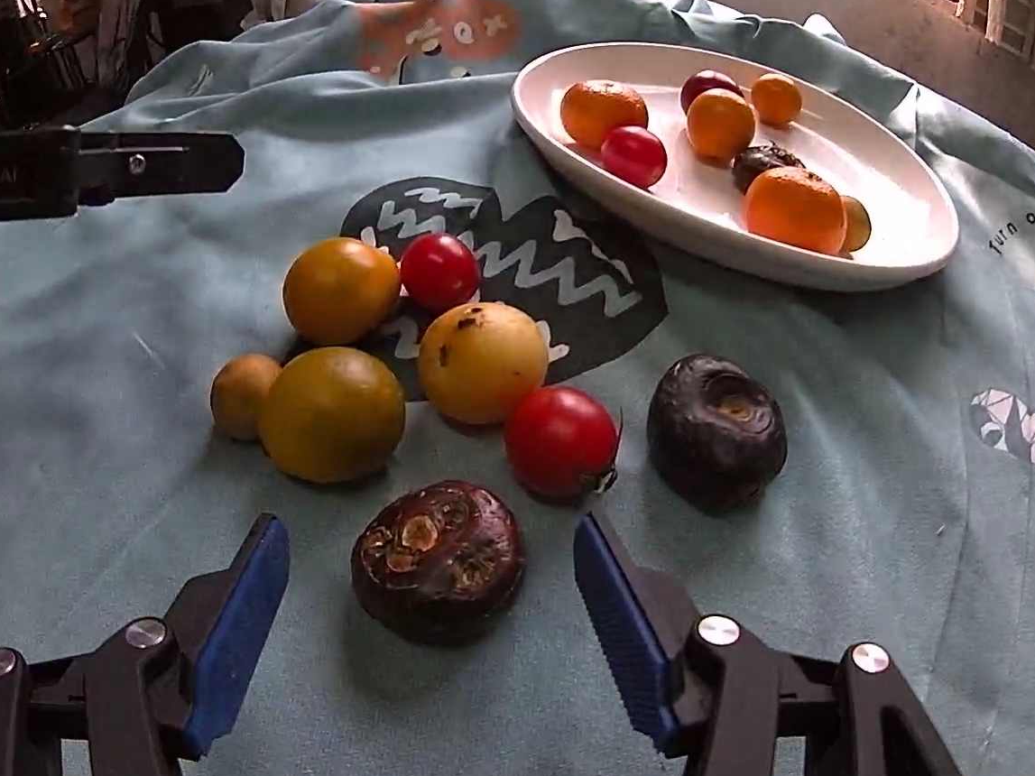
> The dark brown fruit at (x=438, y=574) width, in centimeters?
4.1 centimeters.
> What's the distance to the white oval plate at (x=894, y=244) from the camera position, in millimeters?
201 millimeters.
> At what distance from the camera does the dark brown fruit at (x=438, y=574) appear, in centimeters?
11.9 centimeters.
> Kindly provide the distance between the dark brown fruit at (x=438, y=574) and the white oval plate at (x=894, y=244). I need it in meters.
0.269 meters.
